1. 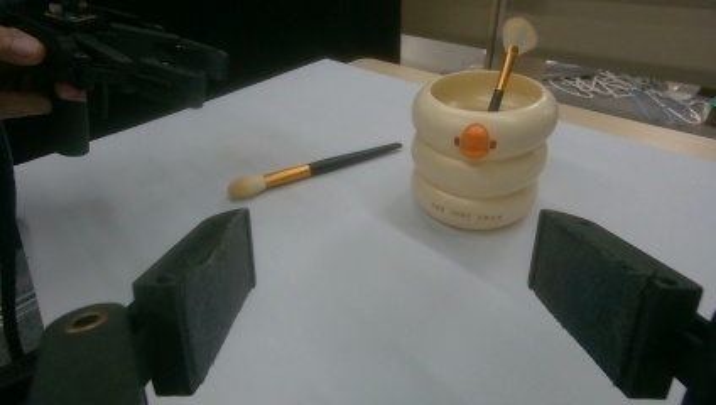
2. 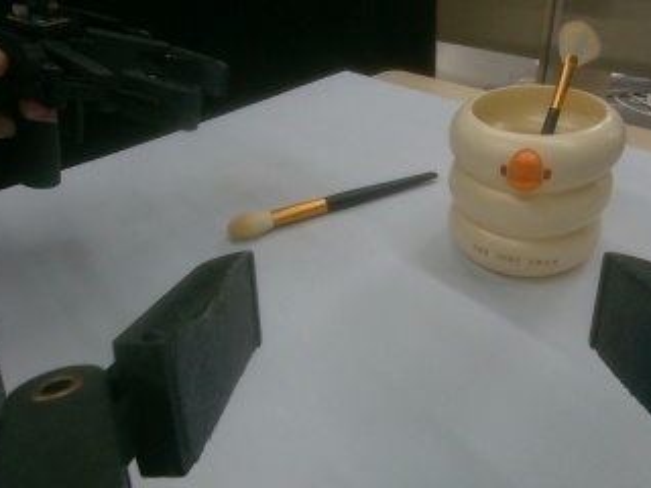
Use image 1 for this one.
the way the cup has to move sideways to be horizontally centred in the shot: left.
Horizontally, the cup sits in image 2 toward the right.
